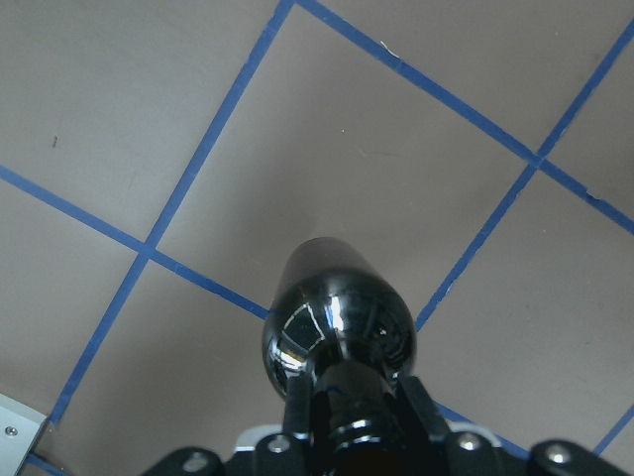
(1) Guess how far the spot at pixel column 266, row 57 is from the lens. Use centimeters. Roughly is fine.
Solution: I'd say 36 centimeters.
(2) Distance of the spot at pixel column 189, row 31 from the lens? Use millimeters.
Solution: Close to 348 millimeters.
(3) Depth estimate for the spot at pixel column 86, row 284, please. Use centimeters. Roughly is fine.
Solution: Approximately 40 centimeters.
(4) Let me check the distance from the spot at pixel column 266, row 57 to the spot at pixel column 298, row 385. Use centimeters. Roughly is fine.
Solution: It comes to 28 centimeters.
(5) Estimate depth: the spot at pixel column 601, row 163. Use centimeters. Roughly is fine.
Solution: 39 centimeters, roughly.
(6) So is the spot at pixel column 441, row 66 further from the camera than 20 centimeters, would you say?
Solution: Yes.
